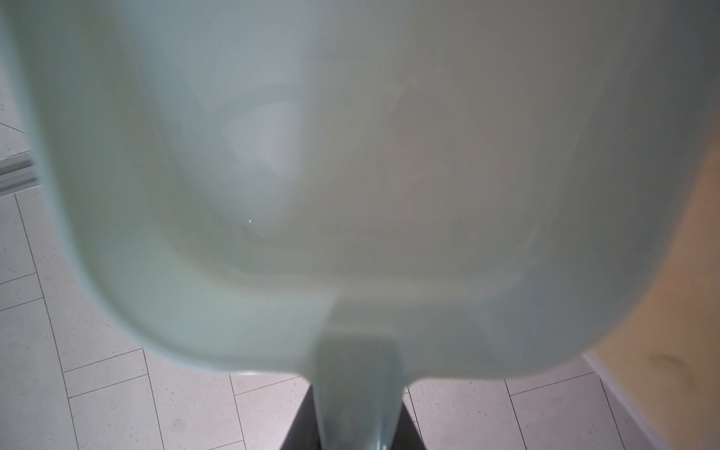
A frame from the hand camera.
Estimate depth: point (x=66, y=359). ~0.389 metres
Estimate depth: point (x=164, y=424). ~0.377 metres
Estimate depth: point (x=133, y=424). ~0.379 metres
